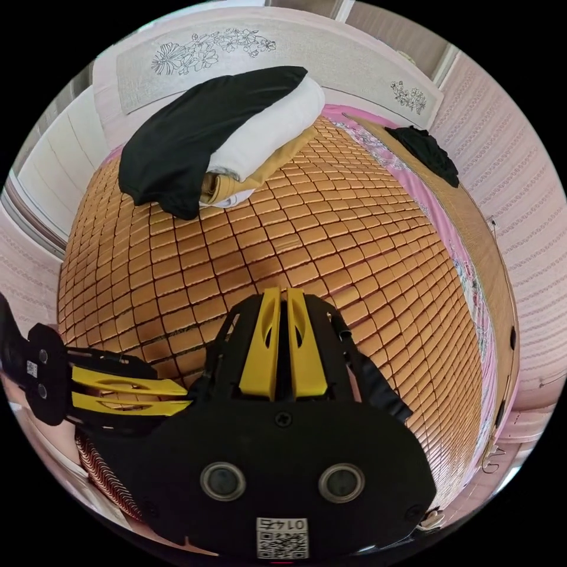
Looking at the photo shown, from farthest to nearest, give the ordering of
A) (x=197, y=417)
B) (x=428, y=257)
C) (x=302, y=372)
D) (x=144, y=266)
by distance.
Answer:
1. (x=428, y=257)
2. (x=144, y=266)
3. (x=302, y=372)
4. (x=197, y=417)

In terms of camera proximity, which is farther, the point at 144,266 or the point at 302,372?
the point at 144,266

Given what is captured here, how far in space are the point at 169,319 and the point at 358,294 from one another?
0.870ft

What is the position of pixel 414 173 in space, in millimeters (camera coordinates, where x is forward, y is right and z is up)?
(424, 499, 445)

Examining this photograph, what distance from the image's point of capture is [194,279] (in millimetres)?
203

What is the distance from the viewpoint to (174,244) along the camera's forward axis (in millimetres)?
211

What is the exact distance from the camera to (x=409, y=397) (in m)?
0.20

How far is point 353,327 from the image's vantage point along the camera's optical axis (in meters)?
0.21

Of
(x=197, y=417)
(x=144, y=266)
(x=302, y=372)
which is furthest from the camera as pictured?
(x=144, y=266)

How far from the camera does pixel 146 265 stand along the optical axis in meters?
0.20

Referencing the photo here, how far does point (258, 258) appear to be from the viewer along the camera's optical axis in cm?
22.5

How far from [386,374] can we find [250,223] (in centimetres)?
31.0

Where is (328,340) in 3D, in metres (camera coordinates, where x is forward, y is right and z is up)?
(0.077, 0.021, -0.025)

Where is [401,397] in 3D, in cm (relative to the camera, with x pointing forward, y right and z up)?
(19.6, 19.1, -17.7)

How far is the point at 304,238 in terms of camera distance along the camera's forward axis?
0.797 ft

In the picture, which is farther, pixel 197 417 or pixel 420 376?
pixel 420 376

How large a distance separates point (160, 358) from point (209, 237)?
180mm

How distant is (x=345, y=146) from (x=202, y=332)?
58.8 centimetres

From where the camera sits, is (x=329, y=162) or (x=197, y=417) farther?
(x=329, y=162)

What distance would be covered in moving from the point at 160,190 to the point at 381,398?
17.04 inches

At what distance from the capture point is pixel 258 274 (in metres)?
0.22

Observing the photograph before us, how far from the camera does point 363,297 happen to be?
0.23m

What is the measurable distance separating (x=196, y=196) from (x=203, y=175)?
0.101ft
